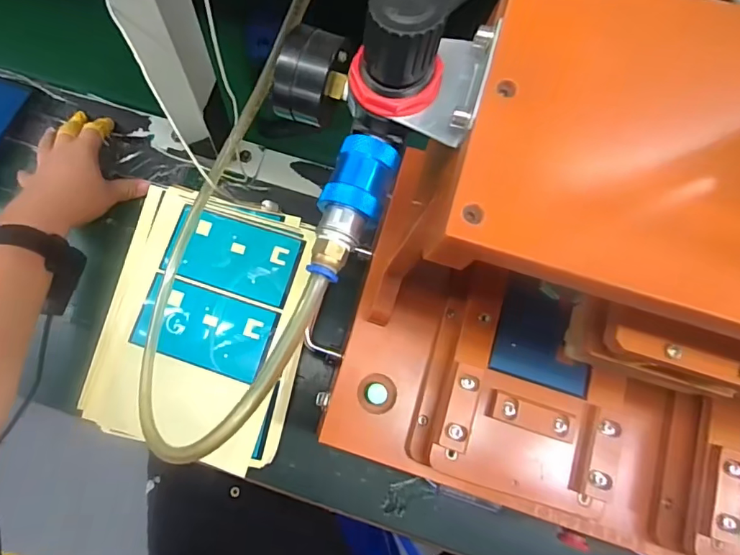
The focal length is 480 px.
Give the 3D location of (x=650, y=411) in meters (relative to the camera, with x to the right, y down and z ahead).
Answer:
(0.228, 0.111, 0.446)

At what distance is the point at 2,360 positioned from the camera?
336 mm

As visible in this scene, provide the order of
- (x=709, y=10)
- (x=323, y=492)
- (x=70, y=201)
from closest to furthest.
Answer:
(x=709, y=10)
(x=70, y=201)
(x=323, y=492)

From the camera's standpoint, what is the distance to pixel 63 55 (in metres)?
0.519

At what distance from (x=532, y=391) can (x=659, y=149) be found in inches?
9.26

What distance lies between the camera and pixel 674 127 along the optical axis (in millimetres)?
191

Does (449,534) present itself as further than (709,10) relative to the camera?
Yes

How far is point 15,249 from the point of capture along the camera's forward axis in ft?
1.194

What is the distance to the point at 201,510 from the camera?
1.757 feet

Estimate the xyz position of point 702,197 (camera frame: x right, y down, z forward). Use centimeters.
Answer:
(11.3, -2.8, 18.7)

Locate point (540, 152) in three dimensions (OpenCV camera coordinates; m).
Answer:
(0.060, -0.045, 0.185)

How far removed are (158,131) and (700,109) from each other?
20.29 inches

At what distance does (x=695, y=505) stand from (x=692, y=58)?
31.9 cm

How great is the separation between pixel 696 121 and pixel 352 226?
0.128m

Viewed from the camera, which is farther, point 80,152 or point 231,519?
point 231,519

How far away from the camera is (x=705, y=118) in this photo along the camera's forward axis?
0.191 meters

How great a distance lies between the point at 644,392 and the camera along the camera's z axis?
0.453 meters

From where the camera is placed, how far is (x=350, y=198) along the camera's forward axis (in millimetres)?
203

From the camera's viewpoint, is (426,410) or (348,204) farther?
(426,410)

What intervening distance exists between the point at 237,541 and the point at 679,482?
420 millimetres

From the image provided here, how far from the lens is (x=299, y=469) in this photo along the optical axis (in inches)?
19.08

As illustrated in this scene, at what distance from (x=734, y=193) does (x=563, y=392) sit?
8.96 inches

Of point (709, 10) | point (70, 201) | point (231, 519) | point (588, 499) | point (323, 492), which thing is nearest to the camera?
point (709, 10)
